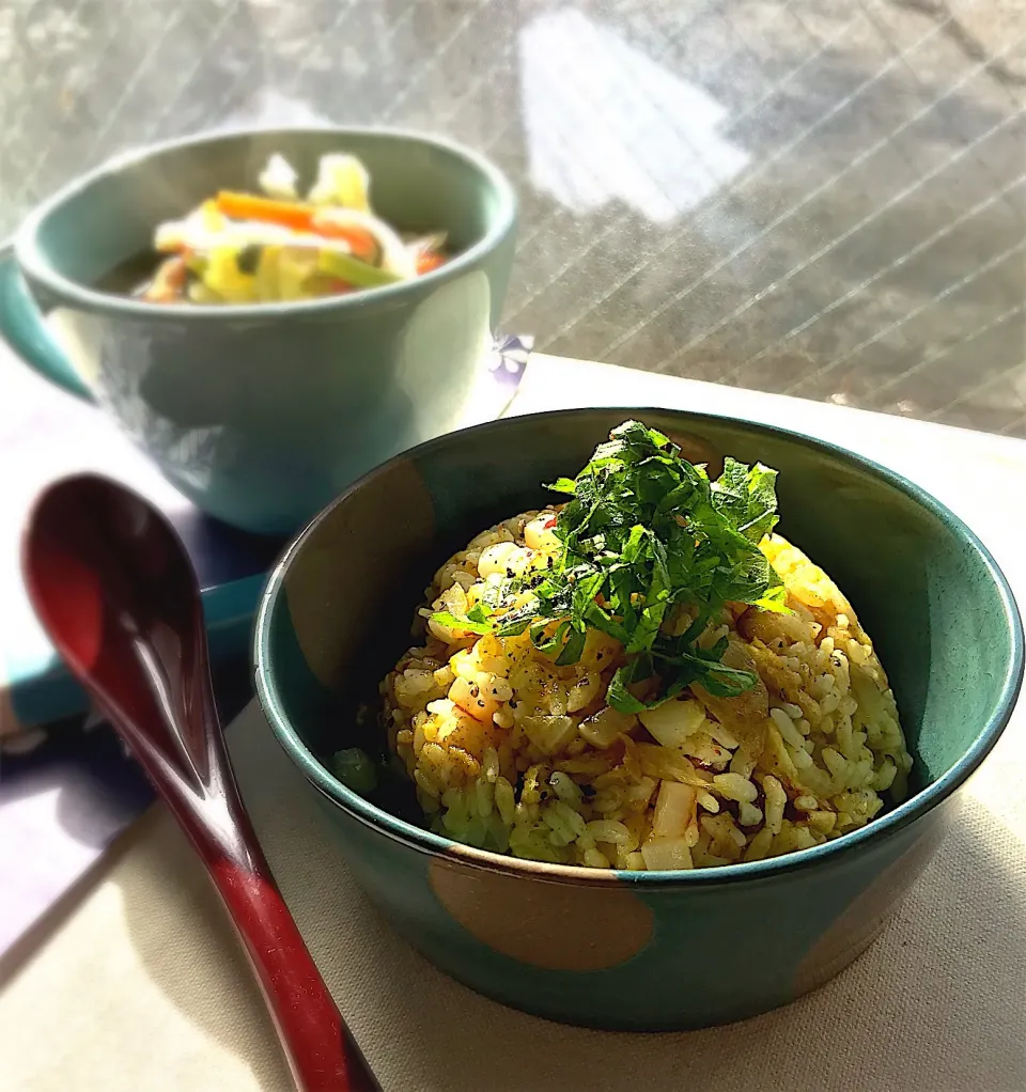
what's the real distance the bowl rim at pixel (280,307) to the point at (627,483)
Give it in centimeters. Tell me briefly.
The distance of the bowl rim at pixel (280,307) from the point at (627,483) is about 8.7cm.

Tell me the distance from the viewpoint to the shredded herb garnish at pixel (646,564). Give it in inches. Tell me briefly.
Measured from the camera, the shredded herb garnish at pixel (646,564) is 11.6in away.

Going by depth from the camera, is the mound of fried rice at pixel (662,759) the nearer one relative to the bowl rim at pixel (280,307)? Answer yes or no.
Yes

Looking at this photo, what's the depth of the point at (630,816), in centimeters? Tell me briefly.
The range from the camera to the point at (630,816) is 28.6cm.

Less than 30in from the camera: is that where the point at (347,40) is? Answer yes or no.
Yes

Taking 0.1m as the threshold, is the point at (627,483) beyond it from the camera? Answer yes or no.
Yes

